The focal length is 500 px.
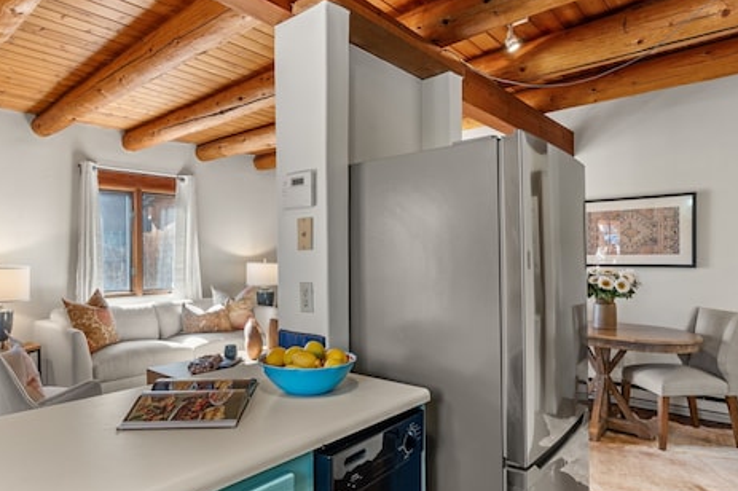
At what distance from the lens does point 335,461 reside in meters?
1.13

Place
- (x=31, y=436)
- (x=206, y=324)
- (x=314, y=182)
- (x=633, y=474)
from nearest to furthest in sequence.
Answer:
(x=31, y=436) < (x=314, y=182) < (x=633, y=474) < (x=206, y=324)

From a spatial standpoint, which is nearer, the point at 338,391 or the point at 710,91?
the point at 338,391

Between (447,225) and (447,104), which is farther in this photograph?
(447,104)

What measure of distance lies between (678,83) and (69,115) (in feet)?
15.4

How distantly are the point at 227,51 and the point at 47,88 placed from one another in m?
1.65

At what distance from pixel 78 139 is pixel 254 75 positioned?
2.23m

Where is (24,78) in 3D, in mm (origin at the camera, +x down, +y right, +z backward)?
(-1235, -2562, -3633)

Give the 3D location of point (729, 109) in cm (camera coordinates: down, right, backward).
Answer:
(-99, 263, -383)

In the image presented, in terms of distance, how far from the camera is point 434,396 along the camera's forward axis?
5.16 feet

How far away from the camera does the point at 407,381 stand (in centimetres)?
164

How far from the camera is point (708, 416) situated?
12.4ft

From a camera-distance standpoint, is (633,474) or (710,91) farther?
(710,91)

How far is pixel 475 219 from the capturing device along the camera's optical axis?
1496 mm

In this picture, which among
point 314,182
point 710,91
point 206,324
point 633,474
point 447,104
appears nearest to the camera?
point 314,182

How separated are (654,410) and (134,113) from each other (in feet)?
16.7

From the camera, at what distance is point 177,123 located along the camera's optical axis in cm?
442

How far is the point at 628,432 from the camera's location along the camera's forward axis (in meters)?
3.45

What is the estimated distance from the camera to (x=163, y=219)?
550cm

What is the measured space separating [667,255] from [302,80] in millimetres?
3414

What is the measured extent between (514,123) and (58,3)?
117 inches

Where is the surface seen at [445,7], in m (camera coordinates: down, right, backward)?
(-1.27, 0.40, -2.75)

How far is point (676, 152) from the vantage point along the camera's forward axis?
13.2ft
